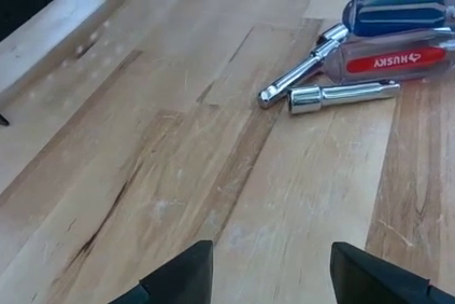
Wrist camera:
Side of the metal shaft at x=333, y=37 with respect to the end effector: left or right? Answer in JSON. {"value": "right"}
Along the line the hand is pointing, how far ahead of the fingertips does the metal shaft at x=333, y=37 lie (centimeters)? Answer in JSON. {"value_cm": 17.7}
